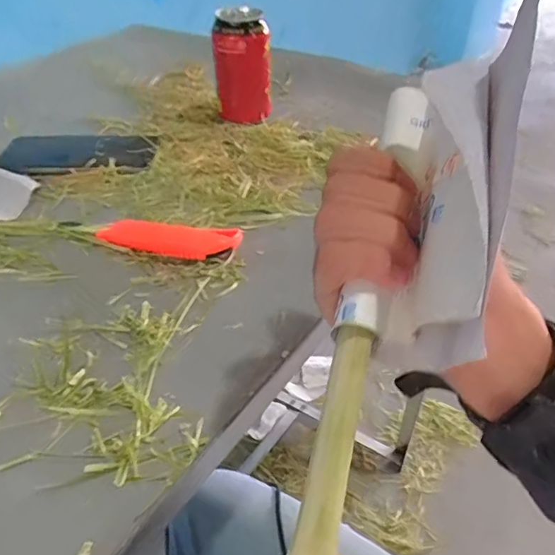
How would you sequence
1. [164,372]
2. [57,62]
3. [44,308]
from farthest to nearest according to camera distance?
[57,62] → [44,308] → [164,372]

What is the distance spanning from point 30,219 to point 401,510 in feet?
3.156

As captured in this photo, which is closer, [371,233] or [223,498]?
[371,233]

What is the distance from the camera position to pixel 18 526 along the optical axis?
0.269 metres

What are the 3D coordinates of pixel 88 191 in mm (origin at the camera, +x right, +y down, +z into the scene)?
(-181, -82, 521)

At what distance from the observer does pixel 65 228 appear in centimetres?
46.6

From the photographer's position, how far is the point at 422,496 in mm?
1110

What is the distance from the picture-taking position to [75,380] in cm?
33.8

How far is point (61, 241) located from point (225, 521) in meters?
0.338

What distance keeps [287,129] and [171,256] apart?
0.841 ft

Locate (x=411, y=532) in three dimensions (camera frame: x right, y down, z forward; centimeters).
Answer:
(27.4, 52.0, 104.4)

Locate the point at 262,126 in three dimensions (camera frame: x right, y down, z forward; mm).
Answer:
(-17, -170, 612)

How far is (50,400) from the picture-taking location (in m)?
0.326

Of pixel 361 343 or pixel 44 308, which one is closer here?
pixel 361 343

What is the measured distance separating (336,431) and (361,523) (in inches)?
38.96

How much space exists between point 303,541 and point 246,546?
406 mm

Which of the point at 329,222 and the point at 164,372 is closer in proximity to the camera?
the point at 329,222

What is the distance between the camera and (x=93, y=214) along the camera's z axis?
0.495 meters

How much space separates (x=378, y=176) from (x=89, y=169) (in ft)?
1.243

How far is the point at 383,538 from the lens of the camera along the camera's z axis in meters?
1.051

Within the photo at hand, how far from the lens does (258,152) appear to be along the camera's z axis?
569 millimetres

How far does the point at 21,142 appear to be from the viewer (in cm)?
57.7

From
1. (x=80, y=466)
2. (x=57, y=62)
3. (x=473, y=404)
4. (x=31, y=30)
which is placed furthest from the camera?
(x=31, y=30)
